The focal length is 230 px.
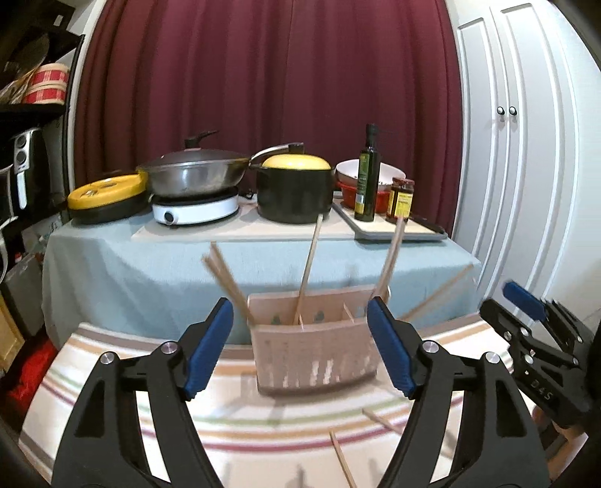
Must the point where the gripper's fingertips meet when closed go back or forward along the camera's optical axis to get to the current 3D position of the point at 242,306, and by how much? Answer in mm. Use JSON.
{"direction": "forward", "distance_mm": 78}

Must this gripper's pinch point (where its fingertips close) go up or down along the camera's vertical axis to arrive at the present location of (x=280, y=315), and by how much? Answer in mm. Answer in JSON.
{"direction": "down", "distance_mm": 58}

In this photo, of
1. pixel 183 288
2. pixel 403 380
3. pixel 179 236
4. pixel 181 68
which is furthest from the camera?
pixel 181 68

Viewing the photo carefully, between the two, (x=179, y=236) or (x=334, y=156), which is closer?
(x=179, y=236)

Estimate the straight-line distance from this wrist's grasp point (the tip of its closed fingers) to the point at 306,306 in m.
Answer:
0.171

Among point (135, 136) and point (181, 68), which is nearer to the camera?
point (181, 68)

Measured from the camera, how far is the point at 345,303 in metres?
0.303

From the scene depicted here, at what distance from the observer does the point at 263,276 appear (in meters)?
0.466

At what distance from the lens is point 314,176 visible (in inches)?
21.87

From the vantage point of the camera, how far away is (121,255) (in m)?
0.417

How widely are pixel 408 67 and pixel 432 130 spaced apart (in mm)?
330

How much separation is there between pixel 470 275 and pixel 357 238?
1.164ft

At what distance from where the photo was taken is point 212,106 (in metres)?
0.769

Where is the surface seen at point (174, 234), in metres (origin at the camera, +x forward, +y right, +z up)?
(0.507, -0.309, 0.022)

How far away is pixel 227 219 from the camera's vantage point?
0.605m

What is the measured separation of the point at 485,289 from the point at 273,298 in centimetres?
97.1

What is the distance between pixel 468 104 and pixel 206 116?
1.191 m

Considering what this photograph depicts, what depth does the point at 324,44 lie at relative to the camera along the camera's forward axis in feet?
2.230

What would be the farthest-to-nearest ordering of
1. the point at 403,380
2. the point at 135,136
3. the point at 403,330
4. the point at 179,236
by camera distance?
the point at 135,136, the point at 179,236, the point at 403,330, the point at 403,380

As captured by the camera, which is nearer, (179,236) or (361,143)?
(179,236)

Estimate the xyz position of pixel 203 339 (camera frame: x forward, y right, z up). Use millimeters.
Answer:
(83, -40, -40)

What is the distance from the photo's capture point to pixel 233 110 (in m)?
0.784

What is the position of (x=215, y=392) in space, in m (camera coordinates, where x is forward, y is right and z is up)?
(0.274, -0.127, -0.221)

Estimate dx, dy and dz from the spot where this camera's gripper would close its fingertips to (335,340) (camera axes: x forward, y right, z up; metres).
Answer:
(0.114, 0.040, -0.076)

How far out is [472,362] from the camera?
0.221ft

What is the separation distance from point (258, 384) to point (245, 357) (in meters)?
0.064

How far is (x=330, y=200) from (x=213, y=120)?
0.598m
